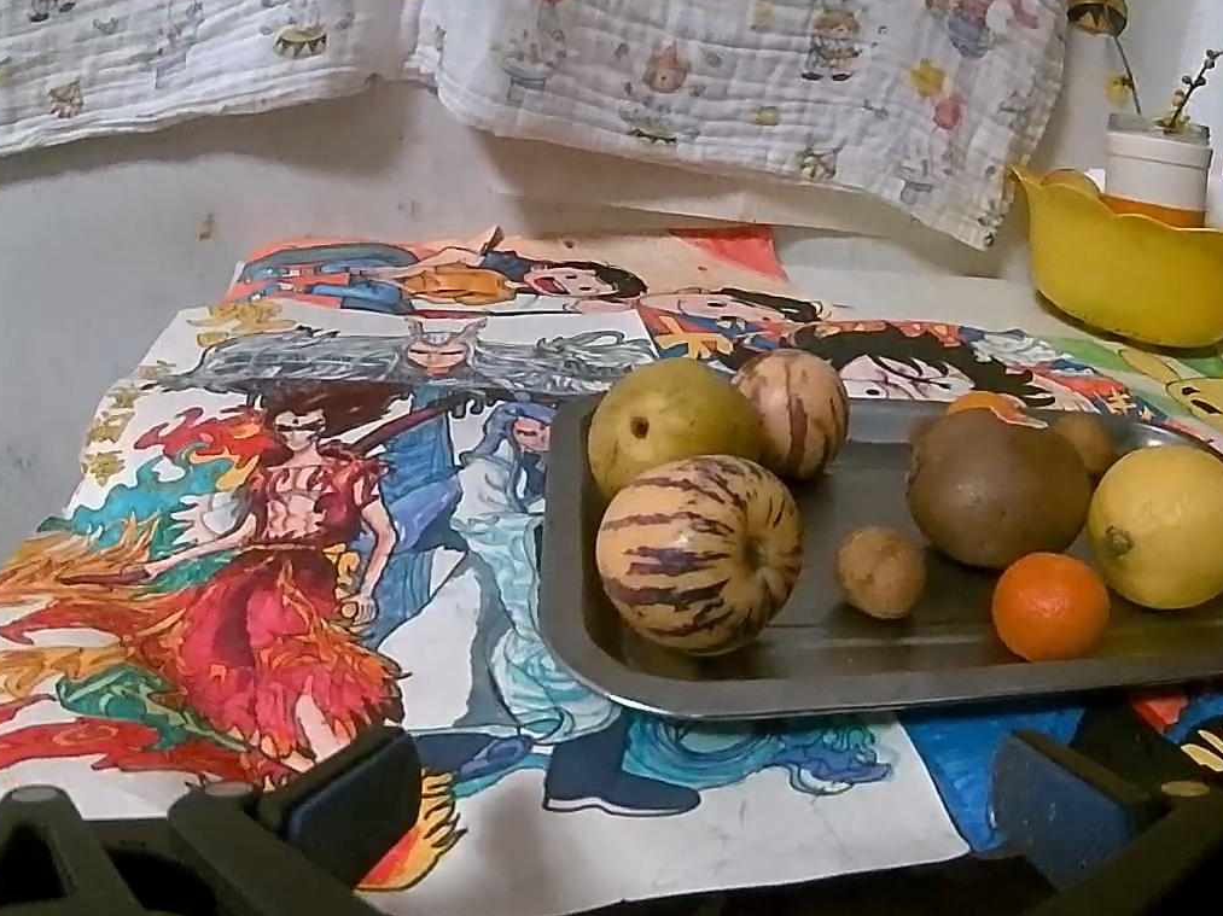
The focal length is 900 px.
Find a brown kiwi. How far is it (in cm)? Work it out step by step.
Position in the image: (996, 490)
Endpoints: (974, 565), (1016, 425)
Apparent span = √((1016 - 974)² + (565 - 425)²) = 146 px
Physical span ≈ 4.7 cm
Depth = focal length × physical span / apparent span = 900 × 4.7 / 146 = 29.0 cm
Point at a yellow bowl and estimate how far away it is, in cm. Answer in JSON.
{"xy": [1136, 278], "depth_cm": 54.6}
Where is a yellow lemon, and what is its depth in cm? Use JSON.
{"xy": [1170, 512], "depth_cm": 25.0}
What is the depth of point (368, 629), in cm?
23.6
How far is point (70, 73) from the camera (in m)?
0.435
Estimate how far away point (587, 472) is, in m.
0.301
